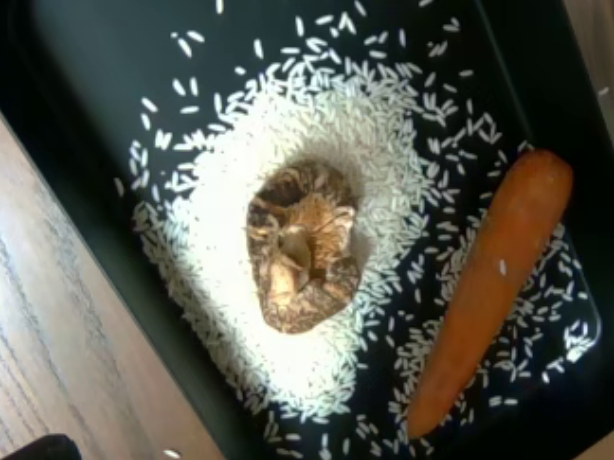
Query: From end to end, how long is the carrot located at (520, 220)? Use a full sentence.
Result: The actual length of the carrot located at (520, 220) is close to 13.5 centimeters.
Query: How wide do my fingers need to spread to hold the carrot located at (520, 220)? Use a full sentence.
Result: Edge to edge, the carrot located at (520, 220) spans 2.4 centimeters.
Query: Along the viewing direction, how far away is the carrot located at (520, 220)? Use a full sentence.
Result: Judging by eye, the carrot located at (520, 220) is 25.2 centimeters from the camera.
